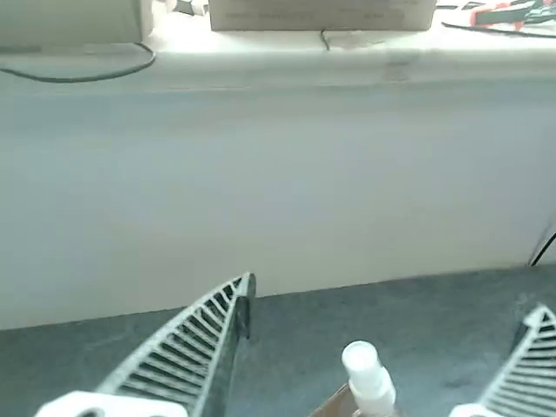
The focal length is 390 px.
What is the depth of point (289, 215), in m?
0.383
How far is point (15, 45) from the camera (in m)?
0.258
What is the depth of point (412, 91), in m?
0.325
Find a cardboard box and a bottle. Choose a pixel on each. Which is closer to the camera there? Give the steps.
Cardboard box: pixel (230, 15), depth ~ 31.1 cm
Bottle: pixel (371, 386), depth ~ 19.9 cm
Comparison: 19.9 < 31.1
Closer to the camera: bottle
